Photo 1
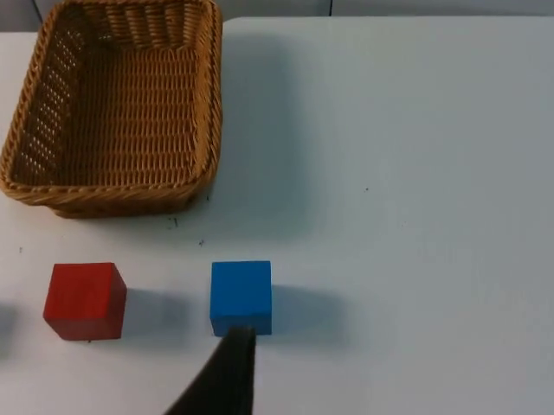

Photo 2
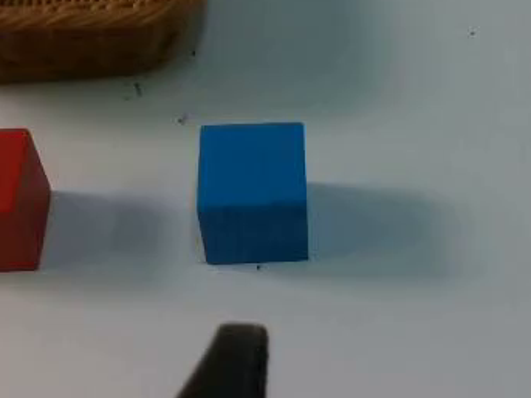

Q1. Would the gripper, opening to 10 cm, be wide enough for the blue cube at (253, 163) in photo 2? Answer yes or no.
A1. Yes.

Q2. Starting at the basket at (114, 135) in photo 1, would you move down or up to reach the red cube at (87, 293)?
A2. down

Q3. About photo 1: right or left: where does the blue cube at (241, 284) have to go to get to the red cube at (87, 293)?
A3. left

